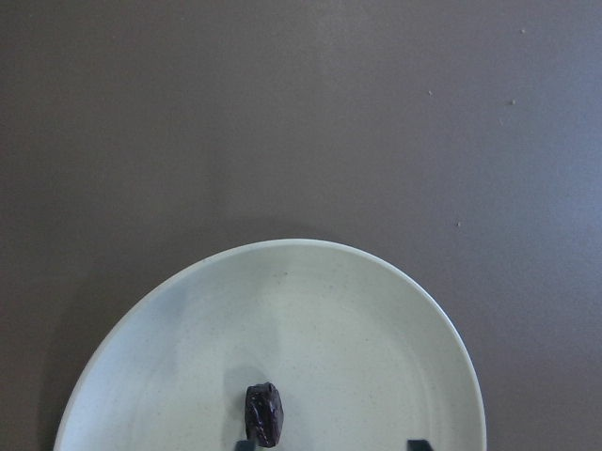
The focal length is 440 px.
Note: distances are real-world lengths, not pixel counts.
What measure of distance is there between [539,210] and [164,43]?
24.3 centimetres

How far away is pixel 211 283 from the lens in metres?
0.20

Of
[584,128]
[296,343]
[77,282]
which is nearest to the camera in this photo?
[77,282]

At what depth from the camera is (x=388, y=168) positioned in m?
0.25

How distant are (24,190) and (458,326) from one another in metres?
0.24

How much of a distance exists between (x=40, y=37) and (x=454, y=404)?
10.82 inches

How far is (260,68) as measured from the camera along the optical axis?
23.6 centimetres

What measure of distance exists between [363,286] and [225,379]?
3.23 inches

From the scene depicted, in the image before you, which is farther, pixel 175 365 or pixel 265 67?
pixel 265 67

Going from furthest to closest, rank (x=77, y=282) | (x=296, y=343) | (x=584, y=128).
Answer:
(x=584, y=128) → (x=296, y=343) → (x=77, y=282)

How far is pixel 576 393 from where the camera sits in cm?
27.2

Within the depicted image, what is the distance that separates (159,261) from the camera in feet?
0.69

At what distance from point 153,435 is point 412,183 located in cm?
18.7

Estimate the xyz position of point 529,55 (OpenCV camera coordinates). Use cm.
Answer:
(15.1, -11.4, 29.0)

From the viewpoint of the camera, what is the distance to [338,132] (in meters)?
0.24

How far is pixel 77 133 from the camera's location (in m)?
0.21

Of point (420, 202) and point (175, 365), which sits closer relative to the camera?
point (175, 365)

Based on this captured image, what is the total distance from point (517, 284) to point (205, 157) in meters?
0.20

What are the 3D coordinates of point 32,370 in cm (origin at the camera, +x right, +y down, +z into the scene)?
(-11.8, 6.3, 19.2)

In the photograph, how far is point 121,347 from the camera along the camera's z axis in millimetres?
181

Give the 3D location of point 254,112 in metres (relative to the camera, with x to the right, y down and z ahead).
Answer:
(-0.025, -0.062, 0.232)

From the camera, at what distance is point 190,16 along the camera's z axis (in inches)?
8.98

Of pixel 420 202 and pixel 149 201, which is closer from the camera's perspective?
pixel 149 201
